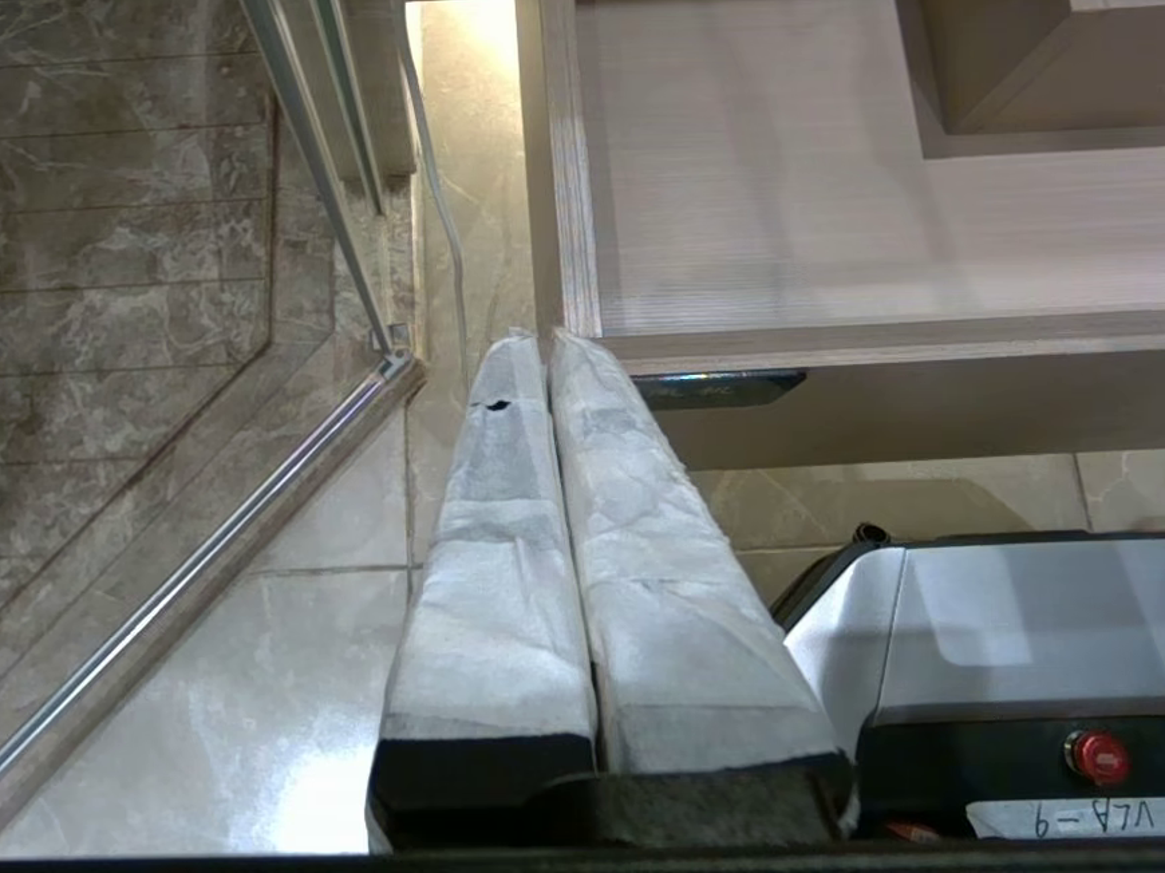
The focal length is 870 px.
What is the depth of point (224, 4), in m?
0.824
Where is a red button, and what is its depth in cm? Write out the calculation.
Location: (1097, 755)
Edge pixels: (1072, 734), (1125, 779)
Apparent size = √((1125 − 1072)² + (779 − 734)²) = 70 px
True size ≈ 3.4 cm
Depth = focal length × true size ÷ apparent size = 870 × 3.4 ÷ 70 = 42.3 cm
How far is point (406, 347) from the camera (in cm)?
72.7
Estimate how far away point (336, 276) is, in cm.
76.2
